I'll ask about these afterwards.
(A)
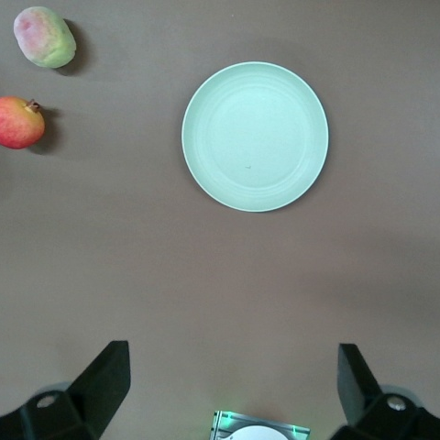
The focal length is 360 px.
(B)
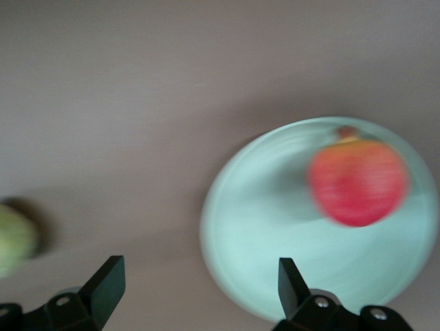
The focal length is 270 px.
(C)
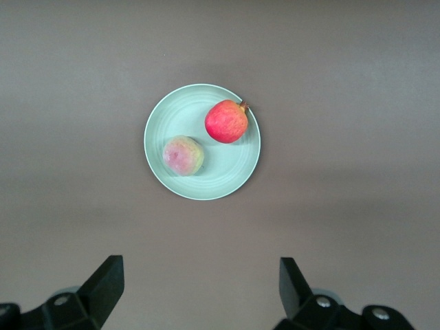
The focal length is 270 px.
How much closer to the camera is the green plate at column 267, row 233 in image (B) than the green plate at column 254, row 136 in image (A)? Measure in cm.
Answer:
27.0cm
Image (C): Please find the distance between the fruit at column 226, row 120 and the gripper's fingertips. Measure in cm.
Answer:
32.4cm
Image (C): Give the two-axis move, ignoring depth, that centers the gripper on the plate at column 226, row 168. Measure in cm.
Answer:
2.4cm right, then 1.0cm up
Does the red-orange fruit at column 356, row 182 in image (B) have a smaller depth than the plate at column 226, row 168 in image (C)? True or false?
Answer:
true
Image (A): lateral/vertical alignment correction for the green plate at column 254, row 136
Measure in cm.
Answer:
0.4cm right, then 14.6cm up
